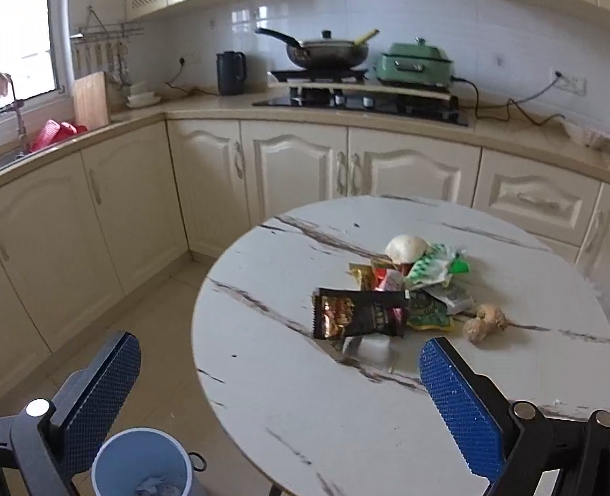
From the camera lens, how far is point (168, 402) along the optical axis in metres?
1.044

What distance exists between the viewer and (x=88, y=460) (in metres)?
0.066

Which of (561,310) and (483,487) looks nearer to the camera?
(483,487)

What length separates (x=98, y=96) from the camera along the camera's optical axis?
47.12 inches

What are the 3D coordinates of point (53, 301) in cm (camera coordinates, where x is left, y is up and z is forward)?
(96.4, -20.9, 105.1)

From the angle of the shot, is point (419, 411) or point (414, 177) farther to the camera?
point (414, 177)

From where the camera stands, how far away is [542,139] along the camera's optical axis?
929 millimetres

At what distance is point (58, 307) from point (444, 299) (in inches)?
52.78

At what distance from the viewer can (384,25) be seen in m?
1.304

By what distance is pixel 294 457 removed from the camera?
23.4cm

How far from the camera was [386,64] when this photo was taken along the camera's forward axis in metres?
0.984

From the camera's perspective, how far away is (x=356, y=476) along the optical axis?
219mm

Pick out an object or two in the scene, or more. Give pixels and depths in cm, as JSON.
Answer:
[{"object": "smooth blue bin", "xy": [149, 478], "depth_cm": 73.3}]

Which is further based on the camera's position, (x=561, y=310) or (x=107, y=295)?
(x=107, y=295)

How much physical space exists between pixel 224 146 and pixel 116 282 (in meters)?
0.765

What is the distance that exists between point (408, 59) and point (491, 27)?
2.065ft

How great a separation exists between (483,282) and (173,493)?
91.5 centimetres

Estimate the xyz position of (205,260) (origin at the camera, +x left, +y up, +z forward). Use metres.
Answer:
(0.529, -0.067, 1.771)
